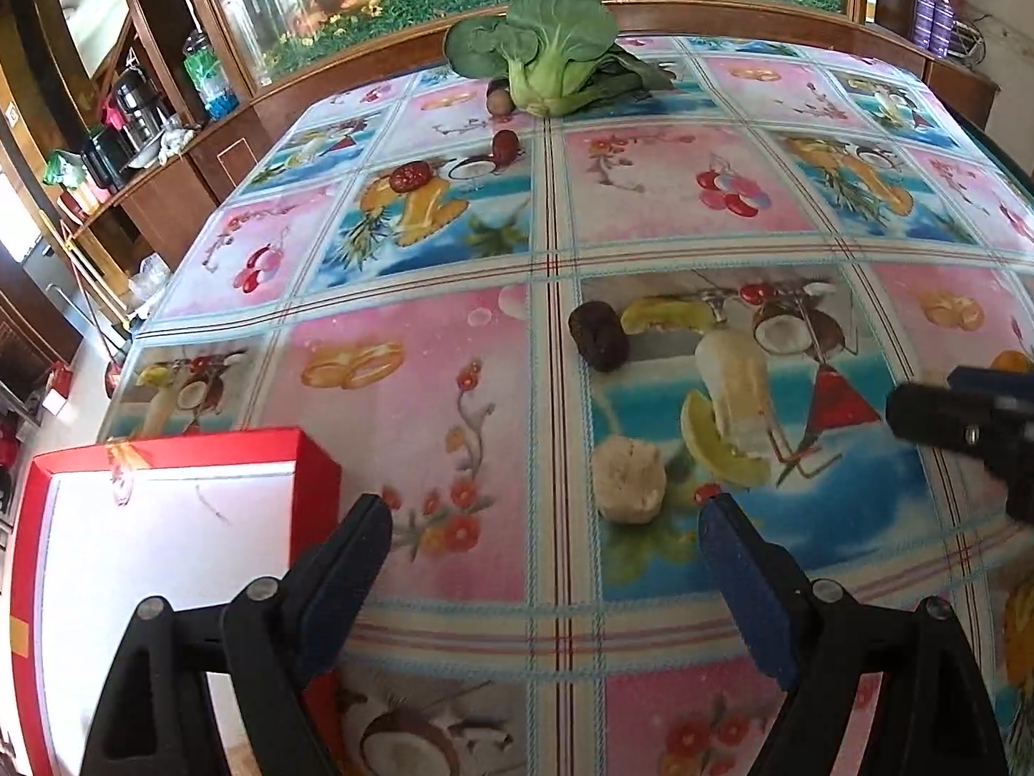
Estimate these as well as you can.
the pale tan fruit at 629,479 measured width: 2 centimetres
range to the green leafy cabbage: 24 centimetres
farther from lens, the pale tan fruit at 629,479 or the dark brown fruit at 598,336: the dark brown fruit
